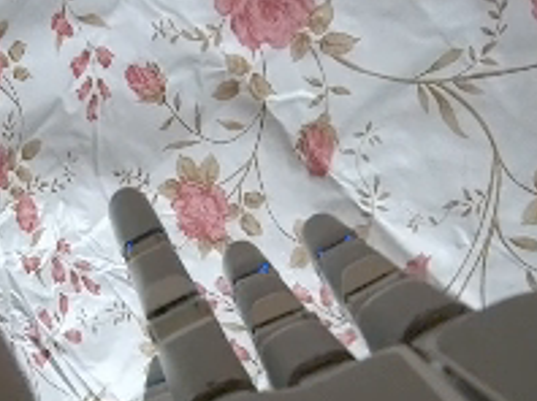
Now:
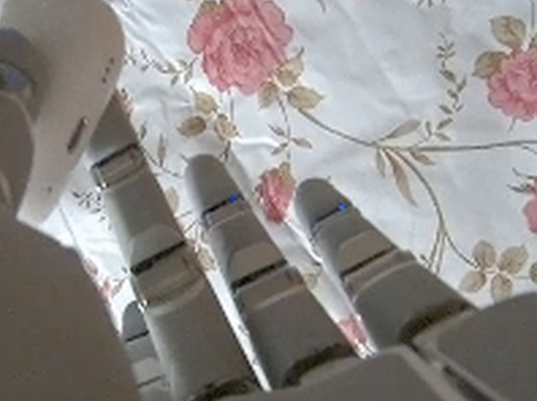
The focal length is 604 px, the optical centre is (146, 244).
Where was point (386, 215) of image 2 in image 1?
[435, 152]
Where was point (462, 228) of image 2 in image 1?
[519, 156]
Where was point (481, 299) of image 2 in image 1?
out of view
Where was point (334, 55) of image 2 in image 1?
out of view
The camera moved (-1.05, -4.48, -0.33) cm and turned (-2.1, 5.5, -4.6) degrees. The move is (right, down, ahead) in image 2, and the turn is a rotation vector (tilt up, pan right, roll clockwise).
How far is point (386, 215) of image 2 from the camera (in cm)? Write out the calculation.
In image 1: (435, 152)
Lens distortion: small, but non-square pixels can throw off triangulation
Depth by eye ≈ 48.7 cm
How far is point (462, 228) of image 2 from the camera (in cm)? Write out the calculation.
In image 1: (519, 156)
Lens distortion: small, but non-square pixels can throw off triangulation
Depth by eye ≈ 46.7 cm
